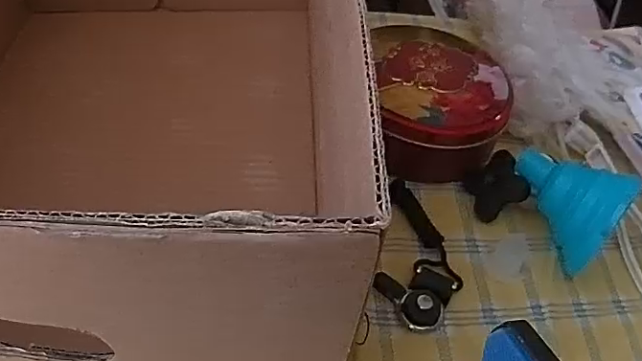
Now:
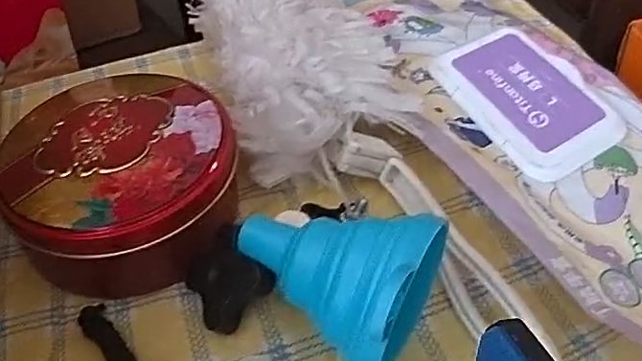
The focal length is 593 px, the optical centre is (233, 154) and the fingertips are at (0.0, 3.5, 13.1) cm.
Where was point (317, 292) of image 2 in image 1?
[564, 206]
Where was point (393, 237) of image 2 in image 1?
[620, 184]
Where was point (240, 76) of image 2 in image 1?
[512, 56]
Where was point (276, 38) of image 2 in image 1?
[549, 40]
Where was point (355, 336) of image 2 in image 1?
[580, 239]
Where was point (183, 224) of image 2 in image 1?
[480, 141]
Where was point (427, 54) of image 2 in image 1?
[623, 83]
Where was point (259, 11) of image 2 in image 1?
[531, 15]
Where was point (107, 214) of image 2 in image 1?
[441, 118]
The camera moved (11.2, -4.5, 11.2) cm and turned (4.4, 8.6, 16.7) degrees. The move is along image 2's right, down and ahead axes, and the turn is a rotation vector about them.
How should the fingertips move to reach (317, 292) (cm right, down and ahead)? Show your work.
Match in image 1: (564, 206)
Lens distortion: too large to triangulate
Depth by eye ≈ 19.6 cm
Right of the camera = (x - centre x) × depth / focal length = (317 - 233) × 19.6 / 593 = 2.8 cm
Down from the camera = (y - centre y) × depth / focal length = (292 - 154) × 19.6 / 593 = 4.6 cm
Offset = (right, down, depth) - fingertips = (2.8, 4.6, 19.6) - (0.0, 3.5, 13.1) = (2.8, 1.1, 6.5) cm
If I closed now, would that point be between the fingertips? no
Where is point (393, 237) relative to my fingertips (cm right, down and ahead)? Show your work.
Match in image 1: (620, 184)
Lens distortion: too large to triangulate
Depth by eye ≈ 18.5 cm
Right of the camera ≈ 5.2 cm
Down from the camera ≈ 2.7 cm
Offset = (right, down, depth) - fingertips = (5.2, 2.7, 18.5) - (0.0, 3.5, 13.1) = (5.2, -0.8, 5.4) cm
If I closed now, would that point be between the fingertips? no
